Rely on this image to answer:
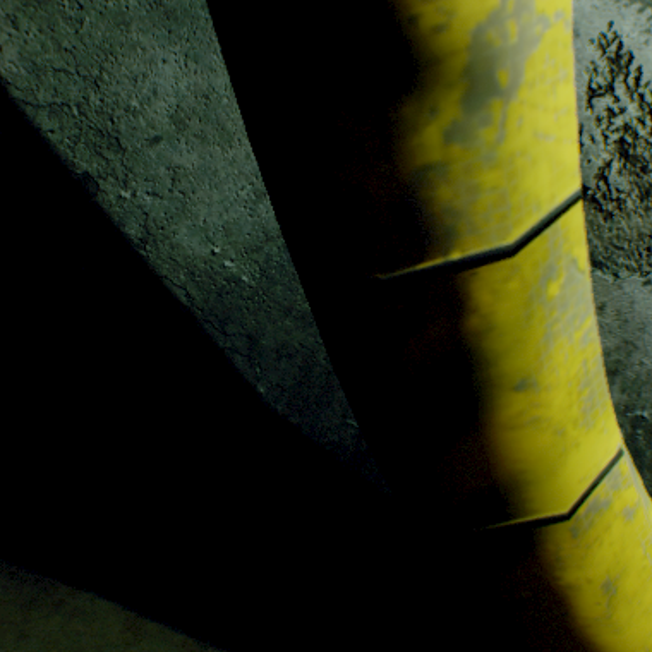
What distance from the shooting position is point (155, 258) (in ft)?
4.09

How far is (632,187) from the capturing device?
1.73 meters

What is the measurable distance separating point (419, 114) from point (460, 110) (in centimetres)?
4

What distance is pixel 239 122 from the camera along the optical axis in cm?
128

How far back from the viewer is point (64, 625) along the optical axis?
1.03 metres

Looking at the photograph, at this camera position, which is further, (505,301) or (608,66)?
(608,66)

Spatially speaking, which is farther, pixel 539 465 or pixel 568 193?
pixel 539 465

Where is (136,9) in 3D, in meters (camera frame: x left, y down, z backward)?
(0.42, -0.70, -1.13)

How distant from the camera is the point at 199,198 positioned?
1268 mm

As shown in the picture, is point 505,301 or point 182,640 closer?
point 505,301

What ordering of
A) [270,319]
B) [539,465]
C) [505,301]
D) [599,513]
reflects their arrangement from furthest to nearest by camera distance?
[270,319], [599,513], [539,465], [505,301]

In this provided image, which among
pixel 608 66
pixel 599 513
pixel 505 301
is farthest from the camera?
pixel 608 66

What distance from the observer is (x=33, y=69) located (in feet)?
3.48

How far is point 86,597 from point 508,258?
1.03m

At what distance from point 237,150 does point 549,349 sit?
86 cm

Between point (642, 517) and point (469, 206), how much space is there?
0.71 m

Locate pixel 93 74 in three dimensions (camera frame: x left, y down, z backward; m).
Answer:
(0.51, -0.55, -1.11)

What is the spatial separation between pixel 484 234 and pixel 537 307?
142 millimetres

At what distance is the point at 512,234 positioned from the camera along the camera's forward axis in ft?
2.16

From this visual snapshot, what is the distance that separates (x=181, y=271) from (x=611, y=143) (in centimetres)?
130

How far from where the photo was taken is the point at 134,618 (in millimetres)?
1117

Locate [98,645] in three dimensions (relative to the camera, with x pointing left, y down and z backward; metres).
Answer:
(0.44, 0.61, -1.04)

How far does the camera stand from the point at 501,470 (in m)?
0.86
